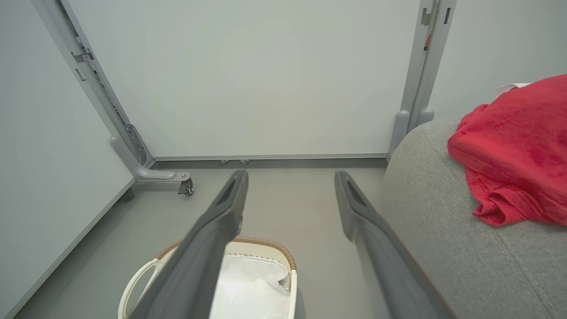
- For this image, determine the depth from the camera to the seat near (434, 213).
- Approx. 308 mm
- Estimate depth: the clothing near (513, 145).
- Approx. 244 mm
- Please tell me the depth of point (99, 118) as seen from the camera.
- Approx. 698 mm
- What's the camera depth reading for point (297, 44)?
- Approx. 609 mm
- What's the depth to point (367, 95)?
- Approx. 669 mm
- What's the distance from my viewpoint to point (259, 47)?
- Approx. 625 mm
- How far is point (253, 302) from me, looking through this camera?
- Approx. 431 mm
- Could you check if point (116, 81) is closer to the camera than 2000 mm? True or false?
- True
